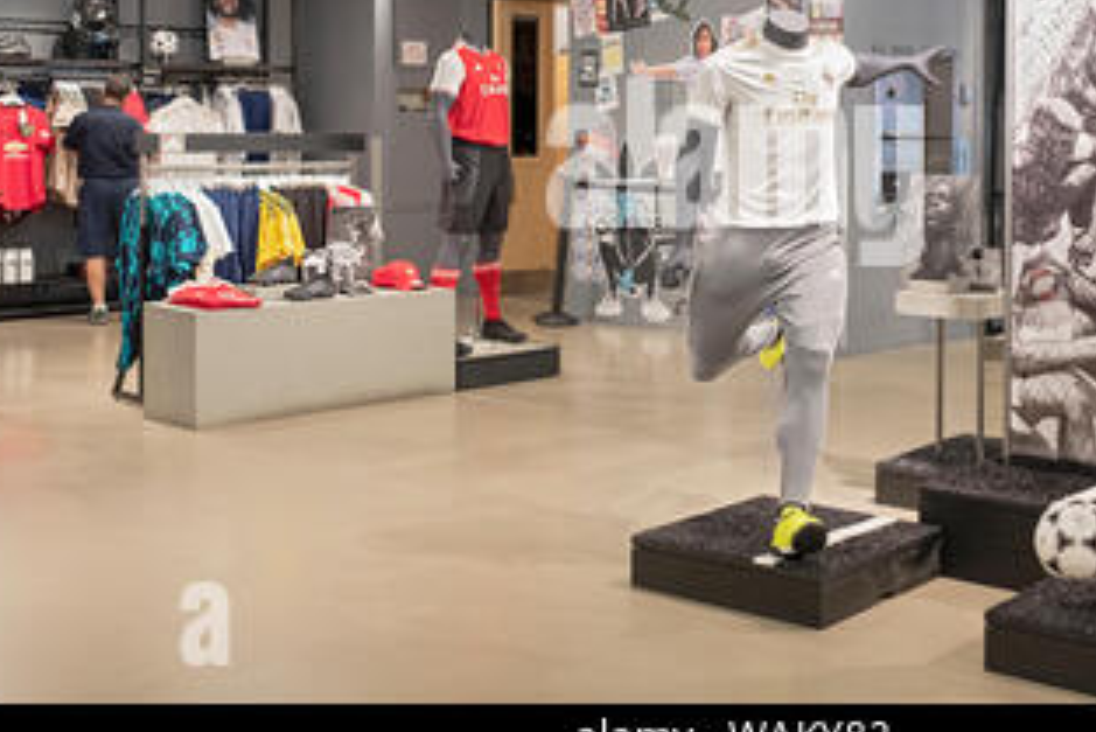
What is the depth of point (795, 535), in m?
4.293
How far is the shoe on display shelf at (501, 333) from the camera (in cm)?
878.1
